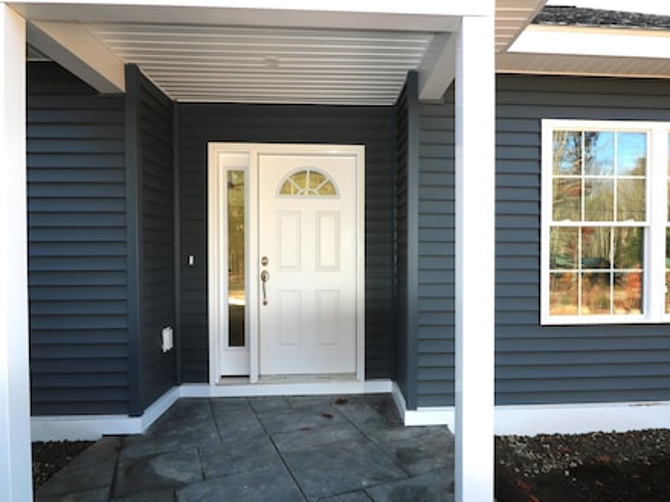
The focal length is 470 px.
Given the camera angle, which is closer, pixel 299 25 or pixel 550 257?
pixel 299 25

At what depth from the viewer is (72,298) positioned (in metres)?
3.58

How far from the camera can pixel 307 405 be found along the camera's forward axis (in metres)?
3.82

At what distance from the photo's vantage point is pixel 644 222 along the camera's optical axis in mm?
3578

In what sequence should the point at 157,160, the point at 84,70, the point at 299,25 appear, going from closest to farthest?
1. the point at 299,25
2. the point at 84,70
3. the point at 157,160

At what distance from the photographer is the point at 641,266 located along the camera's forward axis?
3.62 metres

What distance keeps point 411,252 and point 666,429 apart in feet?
8.32

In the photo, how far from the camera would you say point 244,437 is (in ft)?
10.6

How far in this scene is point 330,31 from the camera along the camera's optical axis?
2.84 m

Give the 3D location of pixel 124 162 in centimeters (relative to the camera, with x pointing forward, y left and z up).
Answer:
(354, 153, 64)

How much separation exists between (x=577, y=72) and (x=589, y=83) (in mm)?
163

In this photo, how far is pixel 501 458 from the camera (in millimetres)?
3144

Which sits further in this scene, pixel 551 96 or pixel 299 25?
pixel 551 96

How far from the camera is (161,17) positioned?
2.34 meters

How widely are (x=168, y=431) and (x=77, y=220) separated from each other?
5.51 feet

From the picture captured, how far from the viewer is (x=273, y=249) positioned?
422 centimetres

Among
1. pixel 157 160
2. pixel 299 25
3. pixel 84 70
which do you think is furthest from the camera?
pixel 157 160

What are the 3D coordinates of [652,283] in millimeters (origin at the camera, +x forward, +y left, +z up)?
(3565, -2549, -257)

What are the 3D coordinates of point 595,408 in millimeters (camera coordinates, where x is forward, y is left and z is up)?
(3546, -2085, -1256)

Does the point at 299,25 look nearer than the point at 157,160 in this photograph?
Yes

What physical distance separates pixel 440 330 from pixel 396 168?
146 cm

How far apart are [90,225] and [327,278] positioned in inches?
74.3

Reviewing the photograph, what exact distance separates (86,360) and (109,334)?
0.84ft
